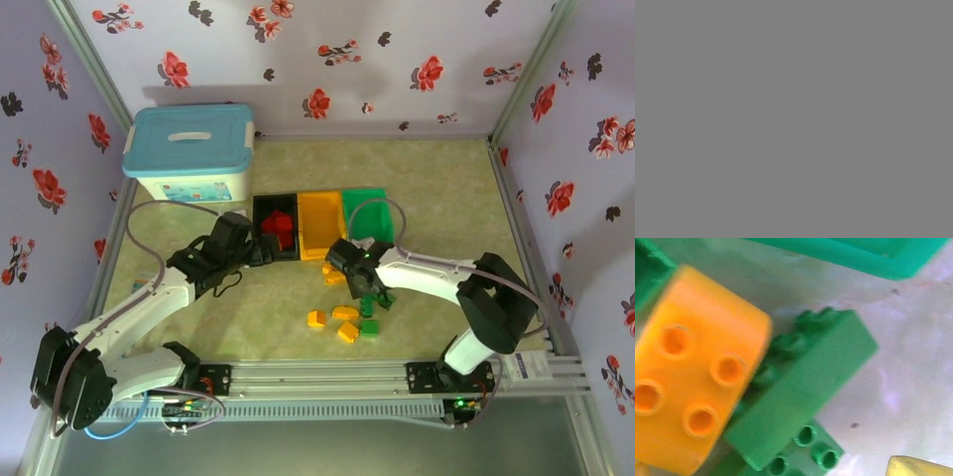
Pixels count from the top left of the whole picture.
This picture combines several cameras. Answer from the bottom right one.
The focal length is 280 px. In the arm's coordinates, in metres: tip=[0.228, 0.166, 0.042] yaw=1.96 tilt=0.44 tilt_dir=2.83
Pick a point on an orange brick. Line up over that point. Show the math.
Orange brick: pixel (682, 385)
Going straight down, the gripper lands at: (765, 469)
Gap right in the image ≈ -0.026 m
Gap up in the image ≈ 0.032 m
Image right, in the arm's axes = (cos(yaw), sin(yaw)) = (cos(1.96), sin(1.96)) = (-0.379, 0.925)
Image up, in the arm's axes = (-sin(yaw), cos(yaw)) = (-0.925, -0.379)
Move = gap right × image right + gap up × image up = -0.026 × (-0.379, 0.925) + 0.032 × (-0.925, -0.379) = (-0.020, -0.036) m
Goal = tip + move = (0.228, 0.166) + (-0.020, -0.036) = (0.208, 0.130) m
Distance to move = √((-0.020)² + (-0.036)²) = 0.041 m
Lined up before moving (within 0.02 m)? 0.041 ≥ 0.02, so no
